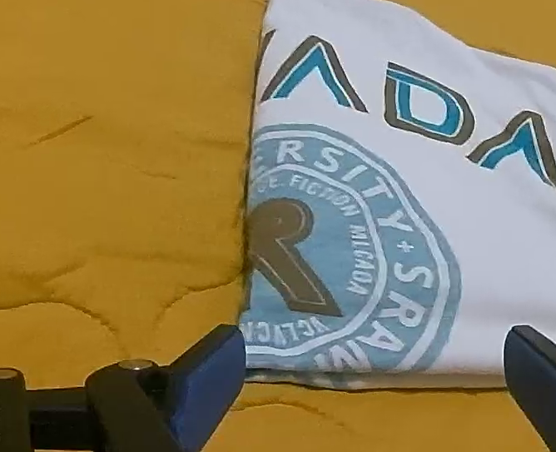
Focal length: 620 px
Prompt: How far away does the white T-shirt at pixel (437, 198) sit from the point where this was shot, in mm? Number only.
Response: 335

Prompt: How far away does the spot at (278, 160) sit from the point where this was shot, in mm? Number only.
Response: 340

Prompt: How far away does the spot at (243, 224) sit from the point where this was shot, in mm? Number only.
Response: 330

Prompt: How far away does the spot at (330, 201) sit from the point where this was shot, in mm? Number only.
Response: 317

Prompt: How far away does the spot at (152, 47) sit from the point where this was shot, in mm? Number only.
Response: 426

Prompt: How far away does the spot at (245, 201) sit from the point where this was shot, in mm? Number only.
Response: 339

